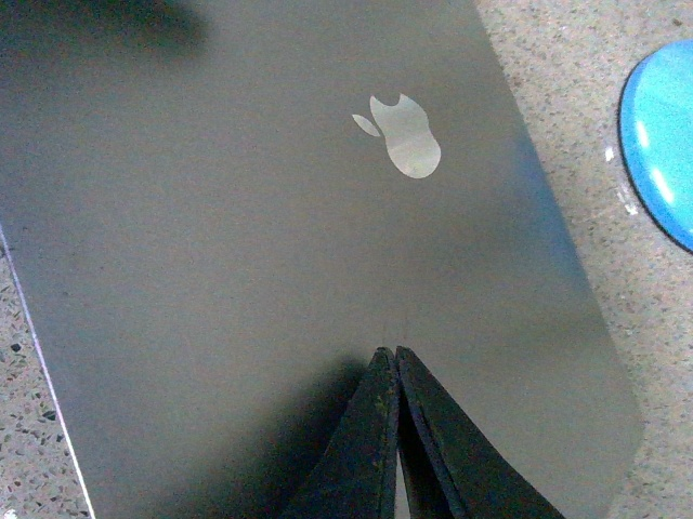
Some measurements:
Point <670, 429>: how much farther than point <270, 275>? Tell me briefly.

Roughly 12.7 centimeters.

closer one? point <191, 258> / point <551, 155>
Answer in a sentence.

Point <191, 258> is nearer.

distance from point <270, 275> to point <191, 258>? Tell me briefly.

Best guess: 1.7 centimeters.

